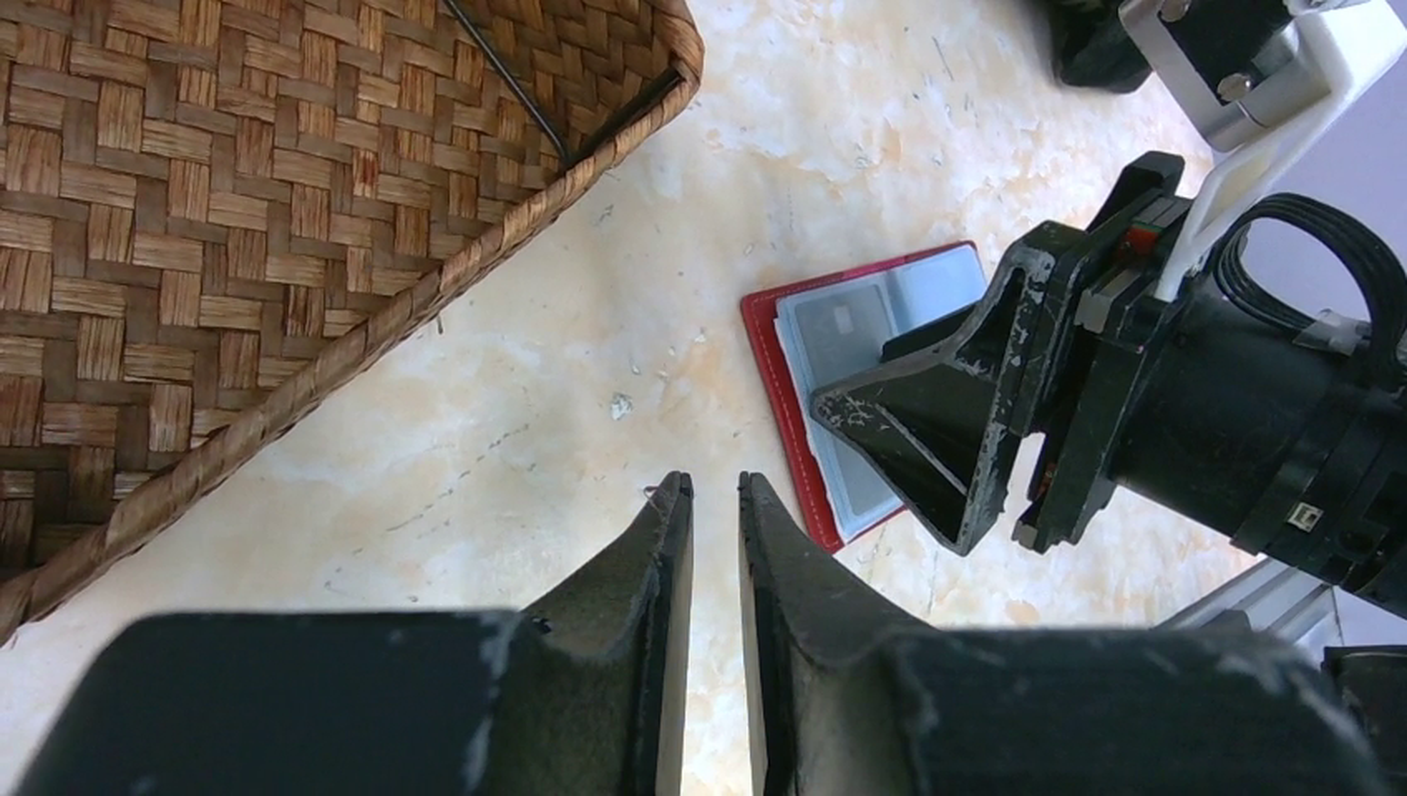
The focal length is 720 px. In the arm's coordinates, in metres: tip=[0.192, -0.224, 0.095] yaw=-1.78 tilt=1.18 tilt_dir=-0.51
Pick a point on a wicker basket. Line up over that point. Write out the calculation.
Wicker basket: pixel (286, 165)
Going straight down, the gripper lands at: (553, 511)
Error right in the picture ≈ -0.080 m
Error up in the picture ≈ 0.085 m
Picture right, in the arm's axes = (cos(yaw), sin(yaw)) = (cos(-1.78), sin(-1.78)) = (-0.208, -0.978)
Picture up, in the arm's axes = (-sin(yaw), cos(yaw)) = (0.978, -0.208)
Move = error right × picture right + error up × picture up = -0.080 × (-0.208, -0.978) + 0.085 × (0.978, -0.208) = (0.100, 0.061) m
Target = tip + move = (0.192, -0.224) + (0.100, 0.061) = (0.292, -0.163) m
Distance to move = √(0.100² + 0.061²) = 0.117 m
Already lined up (within 0.02 m)? 0.117 ≥ 0.02, so no
